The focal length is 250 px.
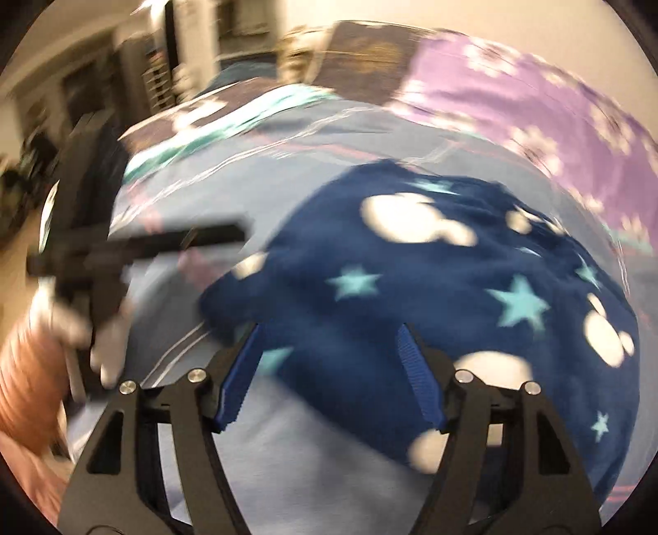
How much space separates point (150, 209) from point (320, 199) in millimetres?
334

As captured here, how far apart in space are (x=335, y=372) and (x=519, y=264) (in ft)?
0.640

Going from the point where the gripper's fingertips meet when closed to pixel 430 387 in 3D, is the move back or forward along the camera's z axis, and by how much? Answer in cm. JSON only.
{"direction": "back", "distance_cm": 5.5}

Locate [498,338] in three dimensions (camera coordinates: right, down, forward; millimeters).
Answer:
(123, 56, 147)

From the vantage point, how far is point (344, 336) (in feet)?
0.549

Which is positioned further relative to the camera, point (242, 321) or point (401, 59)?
point (401, 59)

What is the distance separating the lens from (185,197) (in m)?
0.383

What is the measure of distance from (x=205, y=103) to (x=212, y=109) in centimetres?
8.9

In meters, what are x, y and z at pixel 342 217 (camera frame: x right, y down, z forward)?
(0.012, -0.041, 0.233)

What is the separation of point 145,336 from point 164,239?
0.320 ft

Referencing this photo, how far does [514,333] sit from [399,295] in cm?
9.9

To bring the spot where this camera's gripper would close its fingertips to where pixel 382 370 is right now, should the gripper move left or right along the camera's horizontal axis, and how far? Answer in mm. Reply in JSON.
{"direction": "right", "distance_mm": 34}

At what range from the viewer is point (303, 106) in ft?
2.103

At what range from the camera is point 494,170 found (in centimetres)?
48.6

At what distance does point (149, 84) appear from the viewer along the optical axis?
1.849 meters

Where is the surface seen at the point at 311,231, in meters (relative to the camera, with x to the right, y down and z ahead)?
(-0.016, -0.026, 0.225)

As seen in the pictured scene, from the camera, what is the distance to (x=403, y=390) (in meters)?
0.142

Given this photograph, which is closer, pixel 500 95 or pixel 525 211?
pixel 525 211

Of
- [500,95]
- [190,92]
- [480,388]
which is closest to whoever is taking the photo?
[480,388]

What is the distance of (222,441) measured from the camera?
0.134m

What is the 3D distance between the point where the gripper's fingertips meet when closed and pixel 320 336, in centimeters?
4.3

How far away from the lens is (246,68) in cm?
93.5

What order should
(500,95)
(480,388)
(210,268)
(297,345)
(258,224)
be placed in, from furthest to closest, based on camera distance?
(500,95) > (258,224) > (210,268) > (297,345) > (480,388)

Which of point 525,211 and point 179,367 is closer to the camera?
point 179,367

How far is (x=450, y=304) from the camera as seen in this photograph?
16.8cm

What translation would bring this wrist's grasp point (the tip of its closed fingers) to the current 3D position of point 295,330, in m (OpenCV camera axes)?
(-0.025, 0.013, 0.046)

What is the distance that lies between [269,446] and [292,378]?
0.055m
